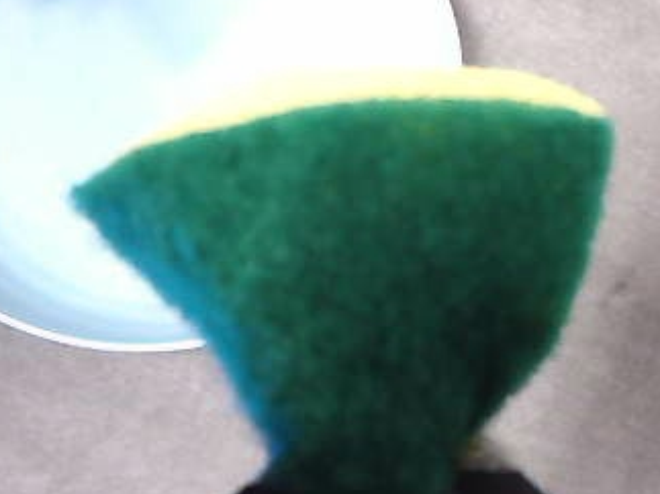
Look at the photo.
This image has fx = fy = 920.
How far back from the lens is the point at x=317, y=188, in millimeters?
88 mm, roughly.
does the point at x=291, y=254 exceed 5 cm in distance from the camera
Yes.
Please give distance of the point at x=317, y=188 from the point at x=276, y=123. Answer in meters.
My estimate is 0.008 m.
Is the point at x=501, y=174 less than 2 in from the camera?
No.
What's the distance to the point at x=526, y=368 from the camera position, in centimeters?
It's 9.7 cm away.
